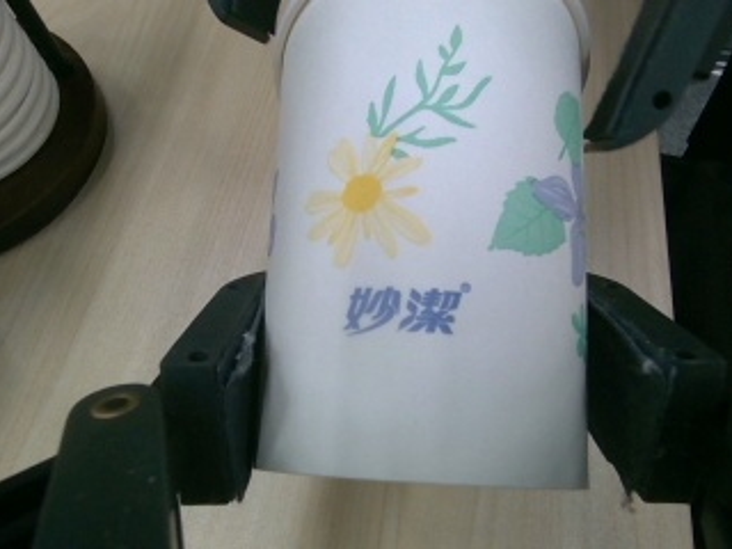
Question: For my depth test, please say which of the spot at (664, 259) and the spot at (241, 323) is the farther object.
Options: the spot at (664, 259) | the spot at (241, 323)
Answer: the spot at (664, 259)

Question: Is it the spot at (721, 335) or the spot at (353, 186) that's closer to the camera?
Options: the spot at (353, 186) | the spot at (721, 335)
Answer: the spot at (353, 186)

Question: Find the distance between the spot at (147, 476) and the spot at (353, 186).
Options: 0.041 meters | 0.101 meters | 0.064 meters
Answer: 0.041 meters

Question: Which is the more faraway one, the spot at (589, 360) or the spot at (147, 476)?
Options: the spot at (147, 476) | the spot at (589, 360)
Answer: the spot at (589, 360)

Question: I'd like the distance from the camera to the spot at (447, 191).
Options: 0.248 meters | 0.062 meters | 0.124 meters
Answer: 0.062 meters

